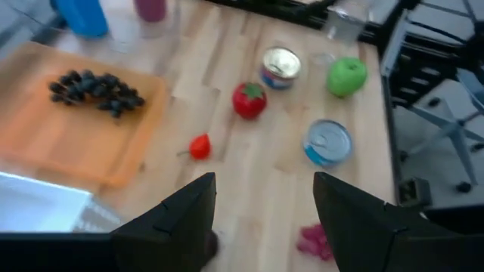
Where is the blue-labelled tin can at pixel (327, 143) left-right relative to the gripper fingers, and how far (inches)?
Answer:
right: 5.5 inches
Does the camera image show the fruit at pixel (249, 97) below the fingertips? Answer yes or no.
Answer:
no
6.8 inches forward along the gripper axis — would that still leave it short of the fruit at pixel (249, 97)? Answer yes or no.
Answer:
yes
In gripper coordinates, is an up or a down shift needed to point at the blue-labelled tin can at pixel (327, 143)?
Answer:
down
